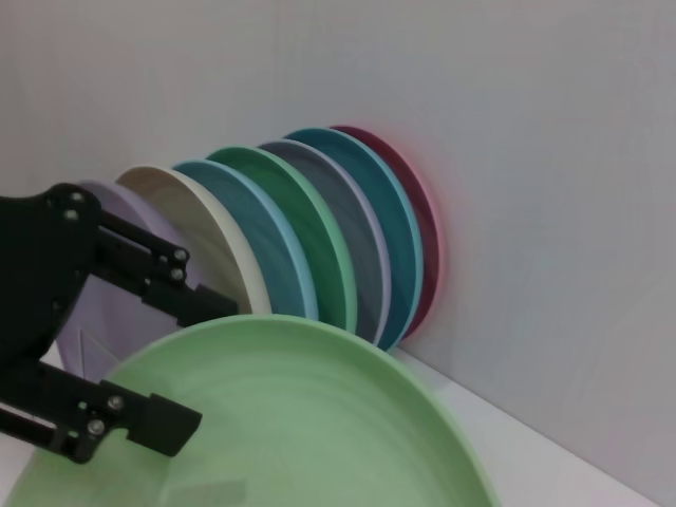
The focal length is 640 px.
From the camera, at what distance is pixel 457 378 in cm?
53.7

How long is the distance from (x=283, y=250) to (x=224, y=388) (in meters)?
0.115

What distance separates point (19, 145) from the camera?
96.6cm

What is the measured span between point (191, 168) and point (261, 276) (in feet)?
0.360

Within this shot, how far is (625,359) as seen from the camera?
42.2 cm

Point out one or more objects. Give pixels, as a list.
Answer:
- plate (305, 423)

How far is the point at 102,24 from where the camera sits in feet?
2.280

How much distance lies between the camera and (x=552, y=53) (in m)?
0.391

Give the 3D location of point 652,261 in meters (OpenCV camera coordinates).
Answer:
(0.186, 0.004, 0.391)

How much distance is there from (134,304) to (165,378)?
16.1 cm

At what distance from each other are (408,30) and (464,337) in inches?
9.34

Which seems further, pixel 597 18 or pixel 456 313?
pixel 456 313

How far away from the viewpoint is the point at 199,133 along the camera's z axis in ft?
2.193

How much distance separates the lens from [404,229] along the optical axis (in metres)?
0.457

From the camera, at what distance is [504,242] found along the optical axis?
1.494 ft

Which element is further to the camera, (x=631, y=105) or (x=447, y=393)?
(x=447, y=393)

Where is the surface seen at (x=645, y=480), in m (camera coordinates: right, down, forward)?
(0.205, 0.153, 0.440)
